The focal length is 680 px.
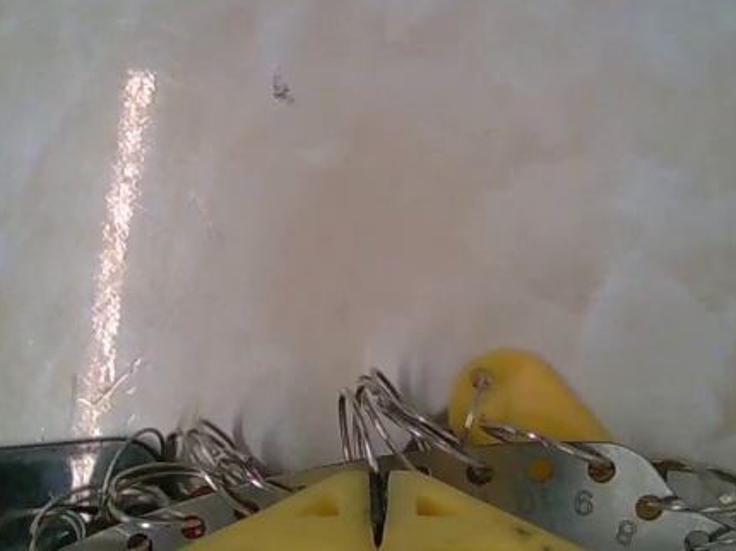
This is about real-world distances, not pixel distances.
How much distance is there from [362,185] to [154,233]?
4.4cm

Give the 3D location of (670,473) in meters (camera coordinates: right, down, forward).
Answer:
(0.054, 0.035, 0.120)

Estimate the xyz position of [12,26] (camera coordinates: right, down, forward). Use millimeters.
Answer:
(-78, -55, 146)

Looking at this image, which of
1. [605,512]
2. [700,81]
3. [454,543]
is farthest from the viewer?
[700,81]

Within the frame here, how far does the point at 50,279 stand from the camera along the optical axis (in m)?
0.140

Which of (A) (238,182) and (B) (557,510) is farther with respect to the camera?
(A) (238,182)

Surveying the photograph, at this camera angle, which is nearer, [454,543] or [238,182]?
[454,543]

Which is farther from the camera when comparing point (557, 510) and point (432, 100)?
point (432, 100)

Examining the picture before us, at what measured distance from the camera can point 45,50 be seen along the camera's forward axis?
0.145 m

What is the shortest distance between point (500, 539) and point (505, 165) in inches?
3.22

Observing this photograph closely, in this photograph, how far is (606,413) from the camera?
0.423ft

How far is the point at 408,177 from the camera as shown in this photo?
13.6 cm

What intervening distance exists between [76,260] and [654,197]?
4.66 inches

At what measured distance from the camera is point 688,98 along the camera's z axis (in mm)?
134

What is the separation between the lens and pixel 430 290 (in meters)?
0.134

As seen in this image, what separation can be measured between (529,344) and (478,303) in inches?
0.50

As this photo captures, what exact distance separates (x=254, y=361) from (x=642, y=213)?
0.271 ft

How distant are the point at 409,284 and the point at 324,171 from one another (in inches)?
1.14

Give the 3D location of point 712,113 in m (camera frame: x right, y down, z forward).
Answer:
(0.070, -0.033, 0.133)

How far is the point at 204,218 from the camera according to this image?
139 millimetres

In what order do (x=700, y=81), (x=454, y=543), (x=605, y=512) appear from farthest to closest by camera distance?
1. (x=700, y=81)
2. (x=605, y=512)
3. (x=454, y=543)

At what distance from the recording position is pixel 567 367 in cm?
13.0

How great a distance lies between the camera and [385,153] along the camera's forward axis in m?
0.137
